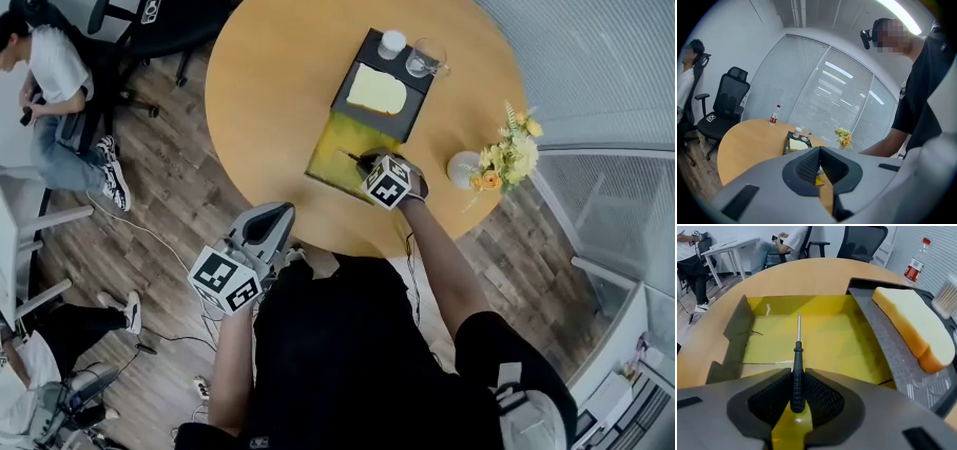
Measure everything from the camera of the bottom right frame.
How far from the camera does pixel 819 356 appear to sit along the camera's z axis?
0.15 m

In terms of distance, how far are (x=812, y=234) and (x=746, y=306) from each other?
1563 millimetres

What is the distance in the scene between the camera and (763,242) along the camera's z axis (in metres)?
0.71

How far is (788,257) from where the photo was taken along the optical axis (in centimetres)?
87.7

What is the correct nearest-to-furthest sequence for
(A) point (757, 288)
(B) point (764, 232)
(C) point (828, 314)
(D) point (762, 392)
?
(D) point (762, 392) < (C) point (828, 314) < (A) point (757, 288) < (B) point (764, 232)

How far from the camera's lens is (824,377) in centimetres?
9.2

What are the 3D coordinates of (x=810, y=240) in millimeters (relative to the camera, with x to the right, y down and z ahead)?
(-36, -1320, 1042)

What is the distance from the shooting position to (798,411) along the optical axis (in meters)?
0.11

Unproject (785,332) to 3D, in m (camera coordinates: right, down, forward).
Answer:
(-0.053, -0.008, 0.169)

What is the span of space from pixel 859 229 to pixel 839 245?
0.44m

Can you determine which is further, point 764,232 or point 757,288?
point 764,232

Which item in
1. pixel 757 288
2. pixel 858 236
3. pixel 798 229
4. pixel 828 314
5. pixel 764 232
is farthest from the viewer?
pixel 764 232

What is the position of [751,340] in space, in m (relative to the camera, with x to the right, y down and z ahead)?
(-0.107, 0.008, 0.153)

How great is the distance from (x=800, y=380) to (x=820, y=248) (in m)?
1.28

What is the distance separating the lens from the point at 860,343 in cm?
17.3

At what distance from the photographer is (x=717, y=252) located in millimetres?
692

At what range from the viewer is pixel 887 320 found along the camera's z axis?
12.7 centimetres

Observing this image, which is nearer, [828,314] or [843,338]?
[843,338]

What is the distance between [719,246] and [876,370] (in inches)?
82.68

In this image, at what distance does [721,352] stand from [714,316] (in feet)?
0.34

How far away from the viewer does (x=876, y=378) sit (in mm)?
144

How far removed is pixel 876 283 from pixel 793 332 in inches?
6.64
